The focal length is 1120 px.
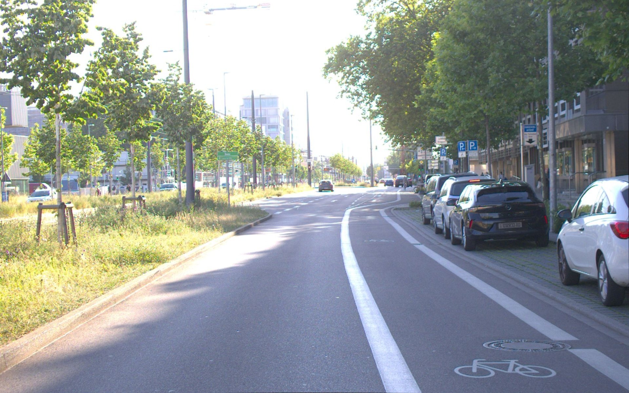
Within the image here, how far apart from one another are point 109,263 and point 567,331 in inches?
392

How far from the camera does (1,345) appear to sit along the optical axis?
1026cm

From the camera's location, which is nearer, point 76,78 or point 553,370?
point 553,370

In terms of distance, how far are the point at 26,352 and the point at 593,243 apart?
287 inches

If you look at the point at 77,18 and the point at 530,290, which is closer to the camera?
the point at 530,290

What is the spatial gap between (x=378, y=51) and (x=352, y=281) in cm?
5954

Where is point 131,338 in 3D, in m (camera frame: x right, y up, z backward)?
(-1.82, -1.46, -11.28)

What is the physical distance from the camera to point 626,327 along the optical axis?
11583 millimetres

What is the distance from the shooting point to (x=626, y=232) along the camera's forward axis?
12.5m

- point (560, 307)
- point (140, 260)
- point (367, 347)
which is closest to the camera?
point (367, 347)

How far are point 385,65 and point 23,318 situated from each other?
211 feet

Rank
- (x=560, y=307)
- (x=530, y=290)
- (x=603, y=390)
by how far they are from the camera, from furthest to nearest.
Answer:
(x=530, y=290) > (x=560, y=307) > (x=603, y=390)

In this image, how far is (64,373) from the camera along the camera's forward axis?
359 inches

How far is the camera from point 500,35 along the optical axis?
101 feet

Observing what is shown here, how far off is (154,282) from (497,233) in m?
9.11

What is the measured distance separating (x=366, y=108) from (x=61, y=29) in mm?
58793

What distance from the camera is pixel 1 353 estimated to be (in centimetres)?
956

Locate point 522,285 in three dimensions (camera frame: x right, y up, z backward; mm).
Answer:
(3106, -1368, -16584)

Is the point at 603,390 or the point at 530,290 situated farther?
the point at 530,290

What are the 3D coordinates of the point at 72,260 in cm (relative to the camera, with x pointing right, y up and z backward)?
(-437, -123, -2048)

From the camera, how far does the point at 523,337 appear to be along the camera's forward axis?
1117 centimetres

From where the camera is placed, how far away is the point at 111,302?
13.5m

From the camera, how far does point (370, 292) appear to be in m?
15.7
